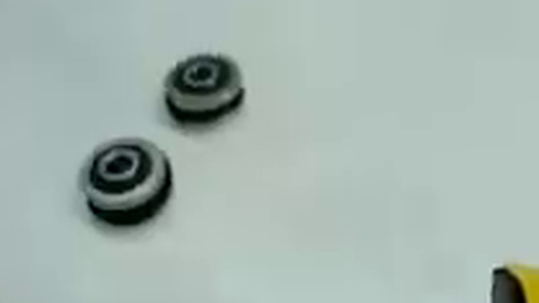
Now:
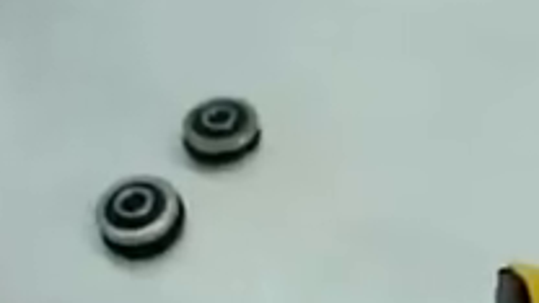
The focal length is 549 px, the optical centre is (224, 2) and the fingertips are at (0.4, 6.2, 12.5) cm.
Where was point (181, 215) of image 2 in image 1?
[168, 177]
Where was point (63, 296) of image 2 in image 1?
[49, 267]
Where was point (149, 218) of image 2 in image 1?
[135, 181]
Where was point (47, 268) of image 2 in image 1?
[32, 239]
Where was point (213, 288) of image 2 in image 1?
[202, 252]
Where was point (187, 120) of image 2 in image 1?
[169, 78]
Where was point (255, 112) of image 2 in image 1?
[237, 69]
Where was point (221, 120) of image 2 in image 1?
[203, 77]
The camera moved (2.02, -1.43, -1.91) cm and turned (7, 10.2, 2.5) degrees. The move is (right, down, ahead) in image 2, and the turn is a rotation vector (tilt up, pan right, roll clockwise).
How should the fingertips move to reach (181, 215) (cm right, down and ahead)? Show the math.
In image 1: (168, 177)
Lens distortion: too large to triangulate
Depth ≈ 25.1 cm
Right of the camera ≈ -2.1 cm
Down from the camera ≈ 10.3 cm
From the fingertips = (right, down, depth) - fingertips = (-2.1, 10.3, 25.1) - (0.4, 6.2, 12.5) = (-2.5, 4.1, 12.6) cm
Would closing now pinch that exact spot? no
